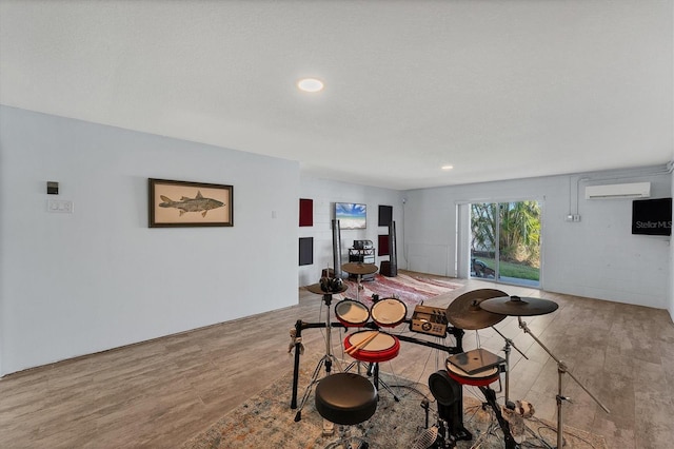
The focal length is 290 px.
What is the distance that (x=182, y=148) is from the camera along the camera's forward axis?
3.53 m

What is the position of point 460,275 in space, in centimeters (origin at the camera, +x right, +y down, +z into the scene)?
(317, 131, 741)

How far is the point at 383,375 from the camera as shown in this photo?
2699 millimetres

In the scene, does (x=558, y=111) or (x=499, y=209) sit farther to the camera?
(x=499, y=209)

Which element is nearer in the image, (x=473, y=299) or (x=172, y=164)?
(x=473, y=299)

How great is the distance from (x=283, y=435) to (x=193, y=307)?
2280 millimetres

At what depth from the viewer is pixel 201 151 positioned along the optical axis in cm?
368

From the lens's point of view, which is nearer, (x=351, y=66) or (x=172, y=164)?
(x=351, y=66)

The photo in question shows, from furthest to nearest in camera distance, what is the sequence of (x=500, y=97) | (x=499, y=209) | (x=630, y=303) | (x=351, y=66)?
(x=499, y=209) > (x=630, y=303) > (x=500, y=97) > (x=351, y=66)

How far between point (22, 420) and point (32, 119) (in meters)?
2.47

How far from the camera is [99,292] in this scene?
2.96m

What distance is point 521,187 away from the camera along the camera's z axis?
6277 mm

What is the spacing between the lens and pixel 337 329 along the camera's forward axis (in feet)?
12.6

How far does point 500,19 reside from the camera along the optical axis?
1382 millimetres

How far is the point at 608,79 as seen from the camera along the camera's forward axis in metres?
1.92

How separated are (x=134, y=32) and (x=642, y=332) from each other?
19.7 feet

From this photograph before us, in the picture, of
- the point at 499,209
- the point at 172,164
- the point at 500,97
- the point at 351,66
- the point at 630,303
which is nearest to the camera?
the point at 351,66

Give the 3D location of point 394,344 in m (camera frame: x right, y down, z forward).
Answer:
(0.39, 0.81, 1.97)

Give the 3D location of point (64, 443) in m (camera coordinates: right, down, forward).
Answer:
(-1.72, 1.38, 1.83)

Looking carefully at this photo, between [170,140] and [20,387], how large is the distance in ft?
8.64

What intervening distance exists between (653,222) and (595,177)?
3.68ft

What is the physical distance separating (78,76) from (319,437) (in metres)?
2.94

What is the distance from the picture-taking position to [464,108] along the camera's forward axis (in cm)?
243
